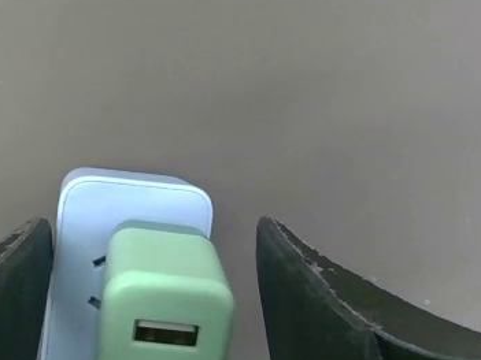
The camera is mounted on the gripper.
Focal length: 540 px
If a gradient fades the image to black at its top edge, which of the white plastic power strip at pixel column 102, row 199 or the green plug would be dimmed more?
The white plastic power strip
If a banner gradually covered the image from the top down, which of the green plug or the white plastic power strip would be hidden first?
The white plastic power strip
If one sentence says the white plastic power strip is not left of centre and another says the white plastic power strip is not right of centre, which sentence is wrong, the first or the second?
The first
